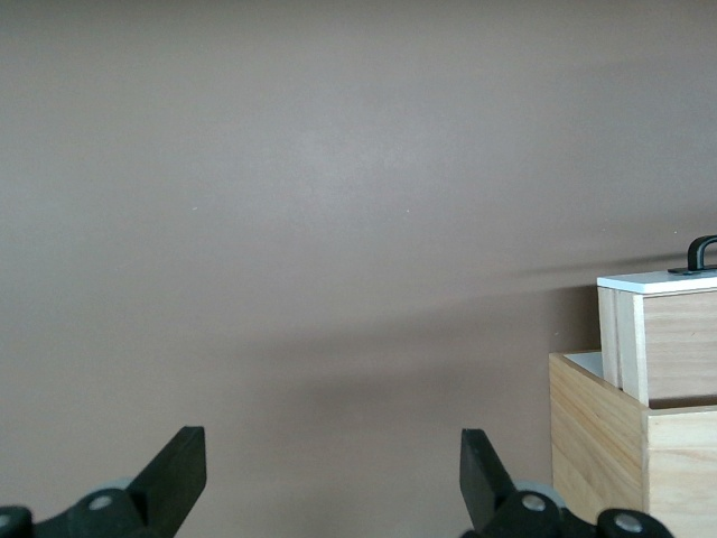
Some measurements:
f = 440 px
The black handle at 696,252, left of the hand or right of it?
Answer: Right.
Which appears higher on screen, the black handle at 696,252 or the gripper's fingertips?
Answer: The black handle at 696,252.
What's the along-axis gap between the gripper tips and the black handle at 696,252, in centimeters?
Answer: 27.1 cm.
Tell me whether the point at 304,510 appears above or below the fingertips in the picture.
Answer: Below.
